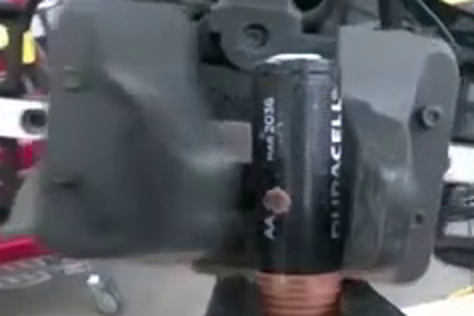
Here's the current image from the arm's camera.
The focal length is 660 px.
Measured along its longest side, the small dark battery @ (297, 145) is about 3.6 centimeters.
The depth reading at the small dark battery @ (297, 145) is 10.4 centimeters.
